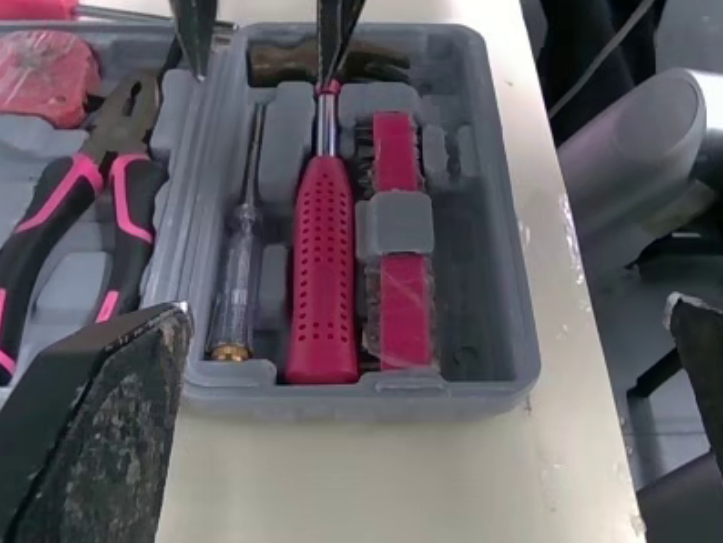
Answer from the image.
farther from camera (pixel (441,84) vs the case near (499,343))	pixel (441,84)
estimated depth of pixel (11,13)	352 mm
depth of pixel (490,292)	248 mm
distance pixel (490,292) to the case near (499,343)	21 mm
pixel (11,13) to pixel (124,82) straight line	98 mm
pixel (541,192) observed depth	292 mm
pixel (44,11) distance from viewpoint	347 mm
real distance pixel (441,84) to pixel (541,192)	72 mm
